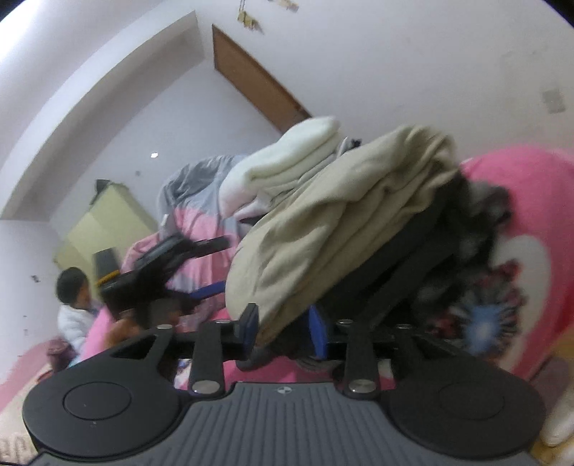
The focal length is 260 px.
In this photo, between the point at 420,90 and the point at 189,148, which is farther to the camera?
the point at 189,148

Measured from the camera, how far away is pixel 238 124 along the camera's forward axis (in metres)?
2.523

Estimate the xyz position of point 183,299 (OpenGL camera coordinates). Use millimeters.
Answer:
(-128, -67, -321)

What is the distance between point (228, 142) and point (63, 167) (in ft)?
6.407

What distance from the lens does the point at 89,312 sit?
116.2cm

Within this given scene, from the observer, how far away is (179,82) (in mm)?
2329

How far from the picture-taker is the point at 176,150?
2439mm

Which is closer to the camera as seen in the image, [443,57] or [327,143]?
[327,143]

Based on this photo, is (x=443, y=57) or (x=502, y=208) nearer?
(x=502, y=208)

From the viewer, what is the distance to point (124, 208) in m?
2.079

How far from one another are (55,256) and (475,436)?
302.3 cm

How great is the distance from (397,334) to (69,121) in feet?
9.204

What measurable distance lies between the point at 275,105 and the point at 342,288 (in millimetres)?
2298

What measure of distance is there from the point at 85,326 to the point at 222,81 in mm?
2572

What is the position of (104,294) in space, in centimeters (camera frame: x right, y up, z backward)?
(-20.7, -5.5, -25.8)

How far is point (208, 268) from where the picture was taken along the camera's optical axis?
0.677 meters

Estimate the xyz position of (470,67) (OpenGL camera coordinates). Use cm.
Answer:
(68.3, 65.5, -64.0)

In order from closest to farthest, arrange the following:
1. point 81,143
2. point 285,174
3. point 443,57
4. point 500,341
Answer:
point 500,341
point 285,174
point 443,57
point 81,143

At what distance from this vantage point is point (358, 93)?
128.5 cm

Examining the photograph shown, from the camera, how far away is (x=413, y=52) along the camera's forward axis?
2.592ft

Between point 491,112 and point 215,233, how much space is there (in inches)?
43.14

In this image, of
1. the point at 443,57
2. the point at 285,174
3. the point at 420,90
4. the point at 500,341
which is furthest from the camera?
the point at 420,90

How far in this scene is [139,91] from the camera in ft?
7.363
